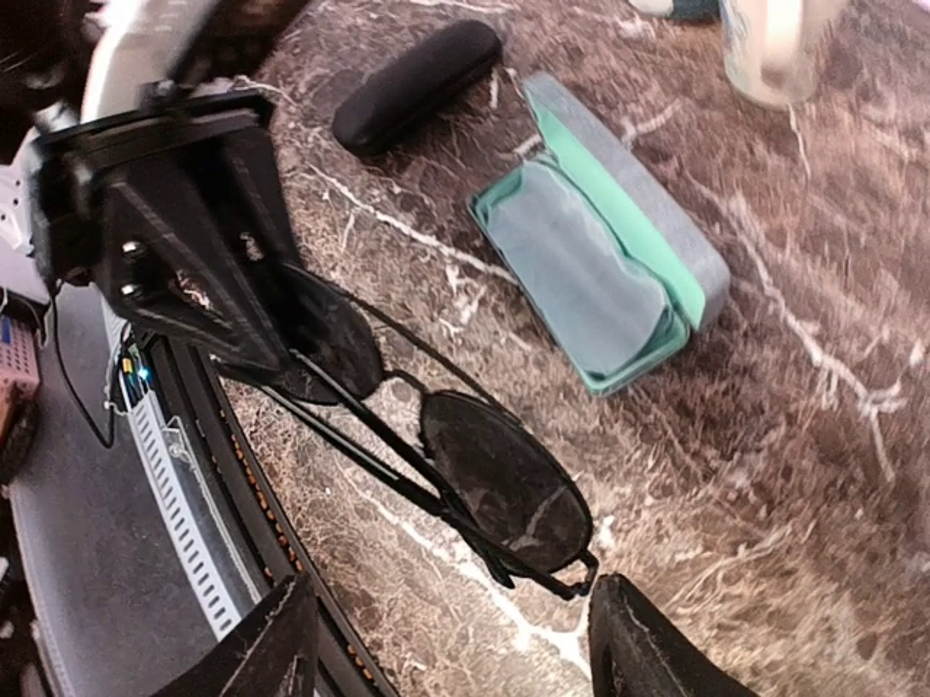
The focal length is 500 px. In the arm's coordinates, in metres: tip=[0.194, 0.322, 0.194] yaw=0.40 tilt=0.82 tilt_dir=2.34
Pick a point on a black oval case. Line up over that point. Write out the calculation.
Black oval case: at (417, 80)
Going straight down, the gripper lands at: (502, 577)
Offset right in the picture ~ -0.088 m
Offset up in the picture ~ 0.332 m
Picture right, in the arm's axes = (cos(yaw), sin(yaw)) = (cos(0.40), sin(0.40)) = (0.921, 0.389)
Picture up, in the arm's axes = (-sin(yaw), cos(yaw)) = (-0.389, 0.921)
Move = offset right * picture right + offset up * picture up = -0.088 * (0.921, 0.389) + 0.332 * (-0.389, 0.921) = (-0.210, 0.272) m
Target = tip + move = (0.194, 0.322) + (-0.210, 0.272) = (-0.016, 0.594) m
Distance to move = sqrt((-0.210)**2 + 0.272**2) = 0.344 m
Lined up already (within 0.02 m)? 0.344 >= 0.02, so no
